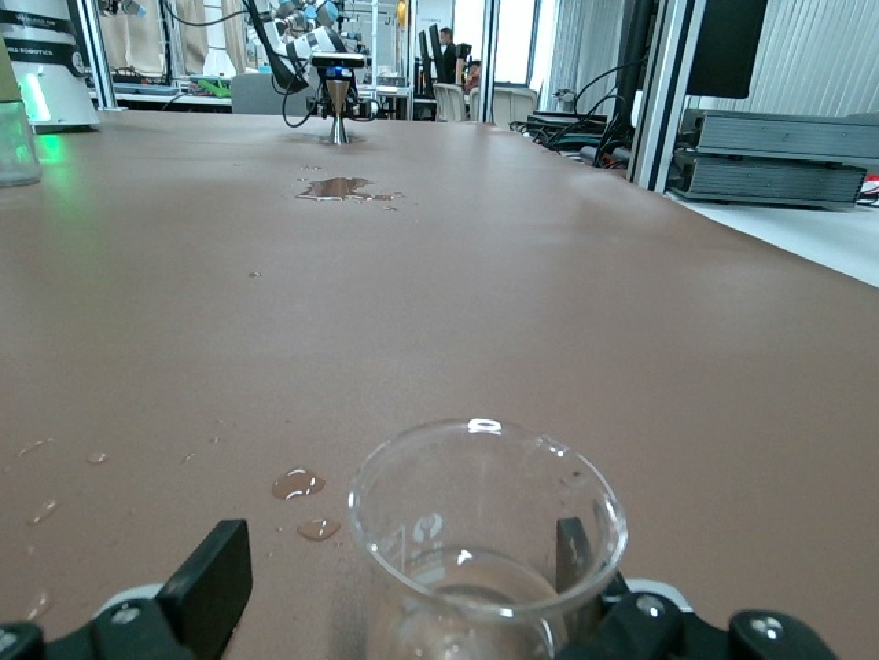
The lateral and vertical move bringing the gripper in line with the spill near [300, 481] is 1.6 inches left and 0.2 inches up.
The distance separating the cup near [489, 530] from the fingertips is 1.1 inches.
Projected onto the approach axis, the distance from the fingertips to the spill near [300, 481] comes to 1.0 inches.
